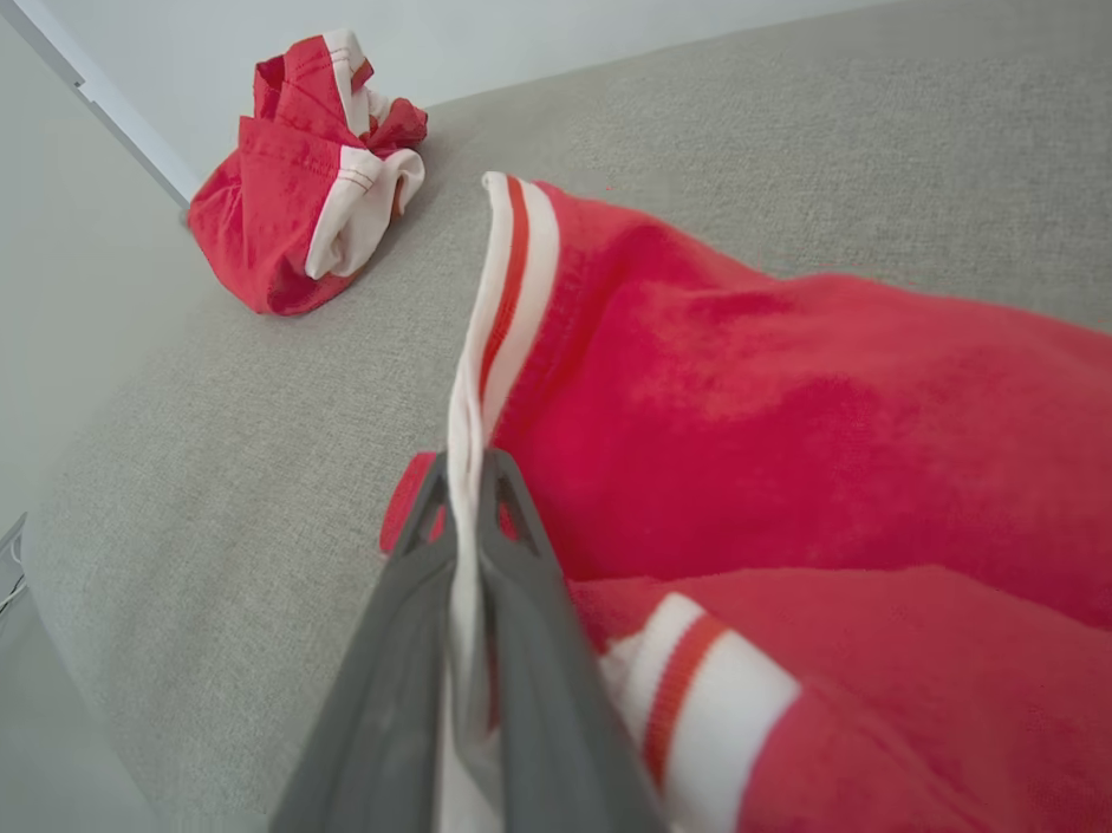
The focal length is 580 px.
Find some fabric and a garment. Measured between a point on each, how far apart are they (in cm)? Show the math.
Fabric: pixel (1015, 175), depth ≈ 15.7 cm
Garment: pixel (300, 199), depth ≈ 29.2 cm
Offset across the image ≈ 24.8 cm
Depth offset = 29.2 − 15.7 = 13.5 cm
Total distance = √(offset across the image² + depth offset²) = √(24.8² + 13.5²) = 28.2 cm
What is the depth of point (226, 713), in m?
0.211
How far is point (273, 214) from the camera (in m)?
0.298
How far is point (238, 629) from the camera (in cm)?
22.7
